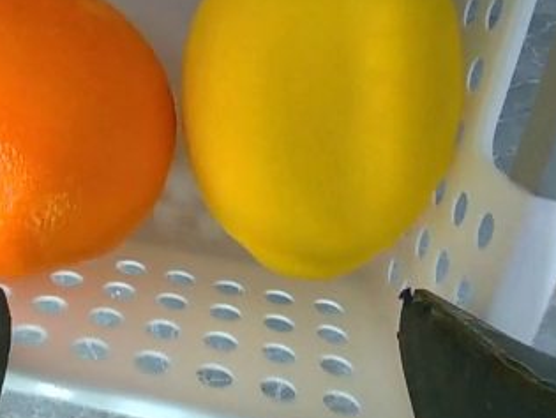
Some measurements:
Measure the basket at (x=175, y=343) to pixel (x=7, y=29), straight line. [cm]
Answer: 8.2 cm
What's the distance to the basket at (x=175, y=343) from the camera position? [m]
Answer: 0.165 m
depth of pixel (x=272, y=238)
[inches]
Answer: 6.3 in
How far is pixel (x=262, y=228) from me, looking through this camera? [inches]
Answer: 6.3 in
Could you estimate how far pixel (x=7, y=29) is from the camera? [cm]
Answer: 14.5 cm
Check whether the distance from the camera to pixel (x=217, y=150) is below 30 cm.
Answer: yep
